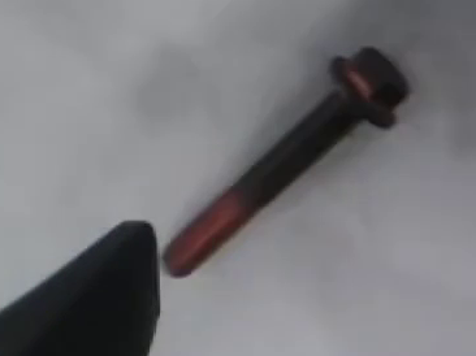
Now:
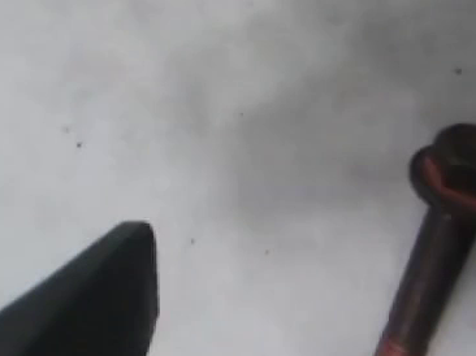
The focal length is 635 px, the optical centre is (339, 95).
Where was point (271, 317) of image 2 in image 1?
[33, 134]
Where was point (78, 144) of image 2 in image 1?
out of view
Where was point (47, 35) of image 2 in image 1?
out of view
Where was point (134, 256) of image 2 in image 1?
on the gripper
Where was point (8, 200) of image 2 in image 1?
out of view
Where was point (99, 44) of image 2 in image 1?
out of view
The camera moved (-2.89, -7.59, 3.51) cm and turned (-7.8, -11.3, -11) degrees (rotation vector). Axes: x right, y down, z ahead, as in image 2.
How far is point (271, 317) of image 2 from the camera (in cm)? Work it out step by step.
Match in image 1: (33, 134)
Lens distortion: small
Corrected for the turn = (33, 134) rotated by (7.8, 11.3, 11) degrees = (180, 4)
Disparity in y = 4 − 317 = -313 px
Pixels from centre = 4 − 95 = -91 px
Depth = (focal length × move down − pixels from centre × move ahead) / disparity = (635 × (-7.59) − (-91) × 3.51) / (-313) = (-4819.65 − (-319.41)) / (-313) = -4500.24 / (-313) = 14.4 cm
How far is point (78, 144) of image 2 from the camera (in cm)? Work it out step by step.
Match in image 1: out of view, so can't triangulate
Estimated depth ≈ 14.7 cm
